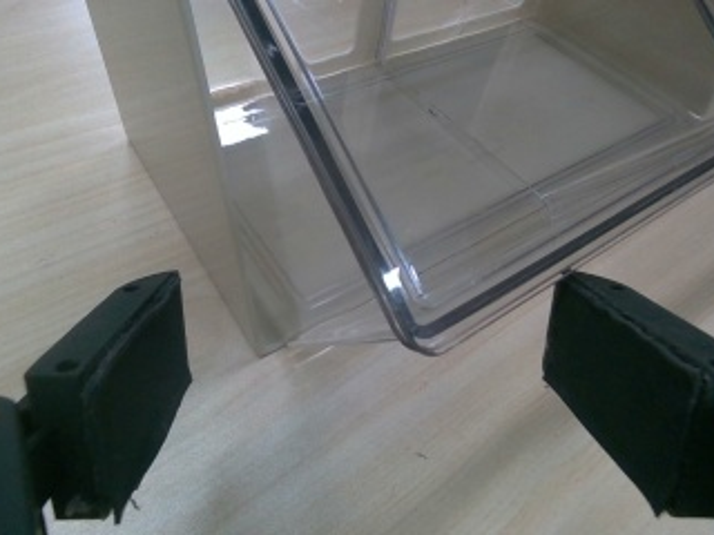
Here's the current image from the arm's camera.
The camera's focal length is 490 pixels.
1. What's nearer the camera in this picture, the point at (x=59, y=114) or the point at (x=105, y=293)?
the point at (x=105, y=293)
2. Report the depth value at the point at (x=349, y=268).
around 18.0 centimetres
3. Determine whether the point at (x=605, y=270) is positioned farther from the camera than the point at (x=634, y=25).
no
4. Looking at this photo, what's the depth of the point at (x=233, y=163)?
around 20.5 centimetres
5. How far off is the point at (x=68, y=219) from whoever took this picture?
around 17.6 centimetres
6. Estimate, in the real 3D scene, the distance from the point at (x=105, y=293) to the point at (x=68, y=219).
around 3.9 centimetres
